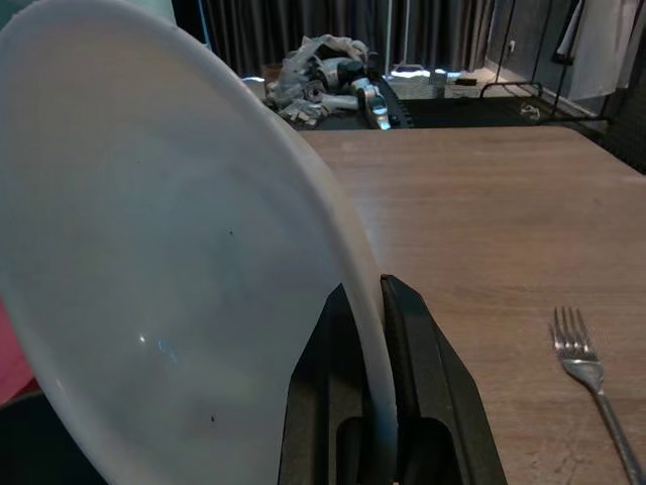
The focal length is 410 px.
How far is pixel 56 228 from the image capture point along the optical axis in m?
0.141

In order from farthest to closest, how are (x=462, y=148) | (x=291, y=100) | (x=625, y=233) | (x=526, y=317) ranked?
(x=291, y=100) → (x=462, y=148) → (x=625, y=233) → (x=526, y=317)

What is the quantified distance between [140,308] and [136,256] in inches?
0.80

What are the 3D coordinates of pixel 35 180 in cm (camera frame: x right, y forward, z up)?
(-9.1, 13.0, 2.0)

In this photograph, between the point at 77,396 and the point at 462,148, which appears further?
the point at 462,148

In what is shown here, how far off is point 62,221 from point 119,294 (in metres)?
0.032

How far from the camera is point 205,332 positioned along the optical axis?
0.504ft

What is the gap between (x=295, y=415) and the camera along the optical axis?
2.55 inches

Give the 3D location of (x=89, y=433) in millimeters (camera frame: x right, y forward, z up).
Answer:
(-80, 141, -65)

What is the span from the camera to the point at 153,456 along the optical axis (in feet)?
0.469

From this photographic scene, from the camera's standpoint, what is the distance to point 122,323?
0.154 meters

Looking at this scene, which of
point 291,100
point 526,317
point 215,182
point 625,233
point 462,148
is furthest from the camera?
point 291,100

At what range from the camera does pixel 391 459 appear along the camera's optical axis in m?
0.070

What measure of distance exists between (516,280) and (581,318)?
55 millimetres

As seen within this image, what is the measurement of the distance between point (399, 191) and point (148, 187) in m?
0.380

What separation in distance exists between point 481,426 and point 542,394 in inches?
8.73

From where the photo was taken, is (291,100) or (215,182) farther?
(291,100)

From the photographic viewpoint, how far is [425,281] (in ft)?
1.128

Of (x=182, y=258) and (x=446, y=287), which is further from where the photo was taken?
(x=446, y=287)

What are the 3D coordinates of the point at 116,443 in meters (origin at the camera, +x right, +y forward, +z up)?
(-0.072, 0.143, -0.069)

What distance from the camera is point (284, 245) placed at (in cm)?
12.3

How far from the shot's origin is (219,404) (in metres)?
0.148

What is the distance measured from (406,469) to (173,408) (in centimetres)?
11.0
